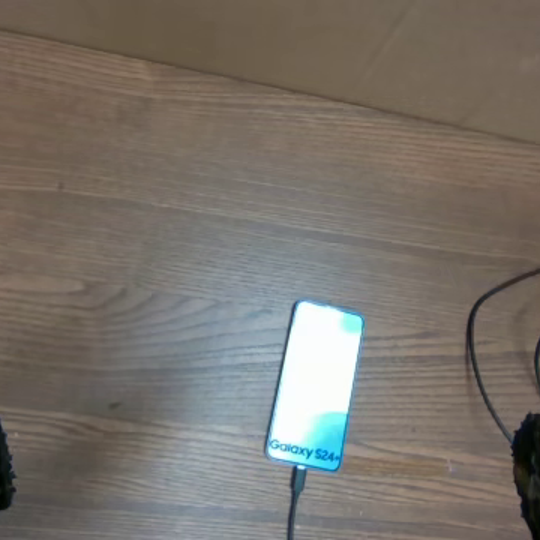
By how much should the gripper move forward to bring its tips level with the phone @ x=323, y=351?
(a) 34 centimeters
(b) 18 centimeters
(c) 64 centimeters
a
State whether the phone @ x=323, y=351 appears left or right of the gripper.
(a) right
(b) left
a
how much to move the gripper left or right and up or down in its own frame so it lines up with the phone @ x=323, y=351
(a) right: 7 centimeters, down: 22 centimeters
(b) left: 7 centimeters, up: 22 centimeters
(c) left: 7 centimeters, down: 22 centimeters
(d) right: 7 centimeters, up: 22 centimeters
a
